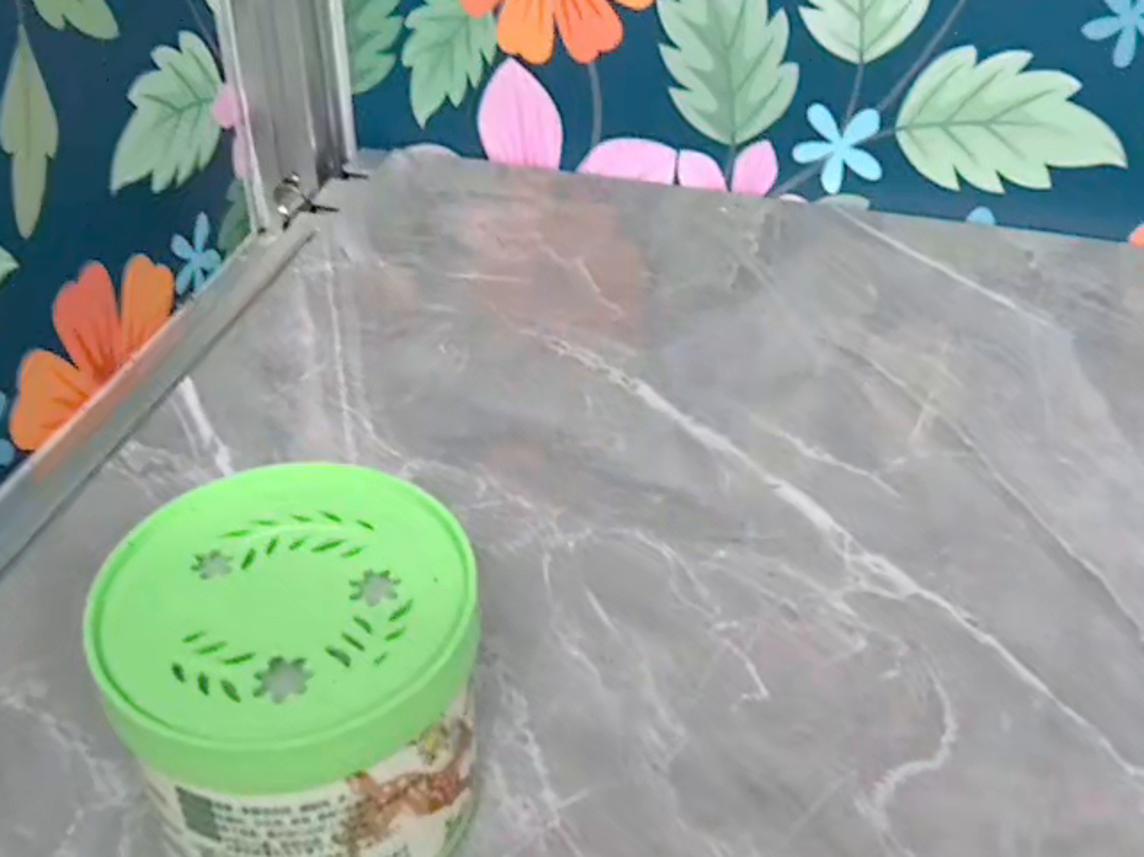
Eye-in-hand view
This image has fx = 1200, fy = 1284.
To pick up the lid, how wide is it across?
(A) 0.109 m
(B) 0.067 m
B
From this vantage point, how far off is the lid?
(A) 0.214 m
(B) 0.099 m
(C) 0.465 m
A
